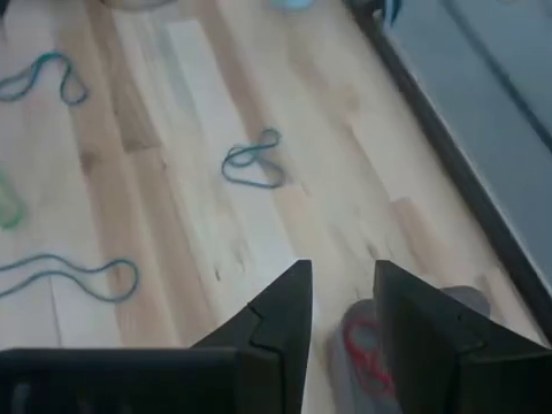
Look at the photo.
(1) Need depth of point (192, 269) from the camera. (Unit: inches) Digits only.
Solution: 14.5
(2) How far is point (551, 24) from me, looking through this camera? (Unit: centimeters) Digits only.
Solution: 215.5
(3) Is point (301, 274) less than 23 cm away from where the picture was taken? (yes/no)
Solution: yes
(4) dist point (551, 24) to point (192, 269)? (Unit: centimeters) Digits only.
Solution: 278.8
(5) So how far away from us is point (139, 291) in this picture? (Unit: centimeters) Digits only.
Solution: 35.3
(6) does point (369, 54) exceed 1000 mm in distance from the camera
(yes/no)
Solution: no
